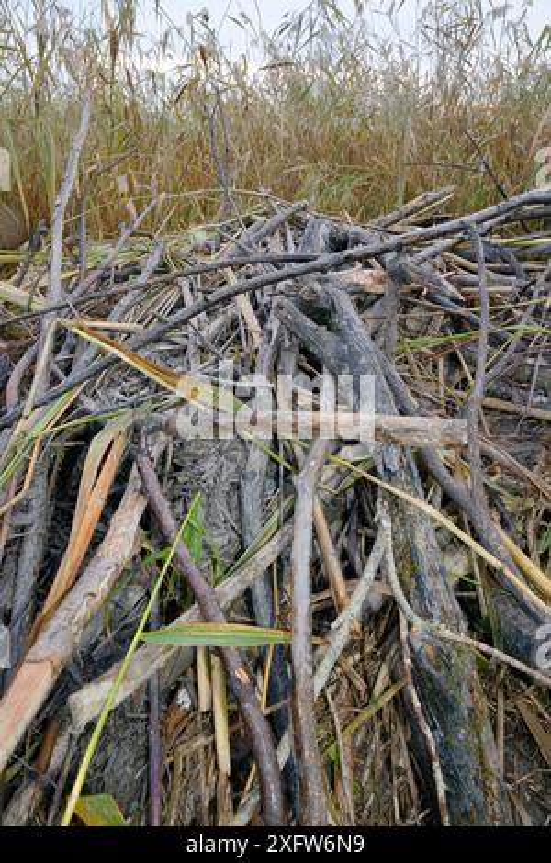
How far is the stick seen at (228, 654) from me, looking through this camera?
1.29 m
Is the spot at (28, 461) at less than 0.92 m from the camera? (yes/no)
No
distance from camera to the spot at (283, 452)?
1.55 m
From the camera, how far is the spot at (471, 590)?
1.47 m
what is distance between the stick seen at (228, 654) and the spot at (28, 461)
0.46 m
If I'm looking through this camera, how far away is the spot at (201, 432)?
1.53 m
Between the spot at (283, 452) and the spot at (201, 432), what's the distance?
0.13 m
